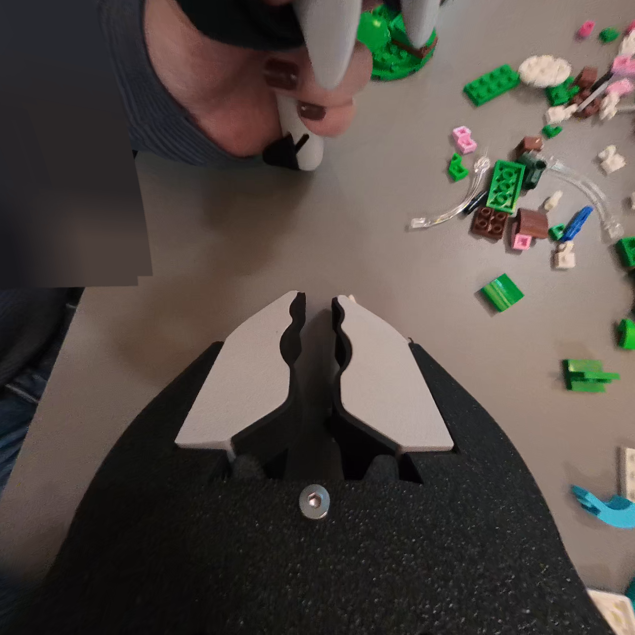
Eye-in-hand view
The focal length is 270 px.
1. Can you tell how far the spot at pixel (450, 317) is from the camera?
roughly 14.8 centimeters
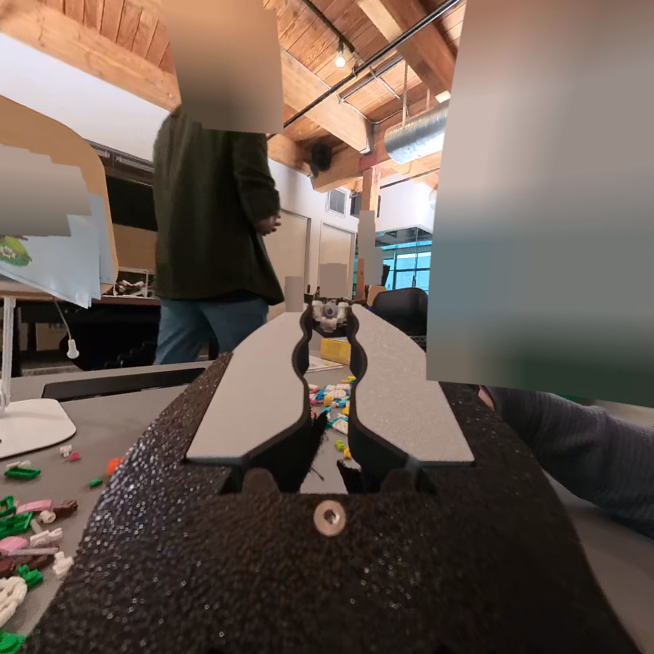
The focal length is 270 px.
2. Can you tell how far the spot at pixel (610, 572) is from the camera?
roughly 17.8 centimeters
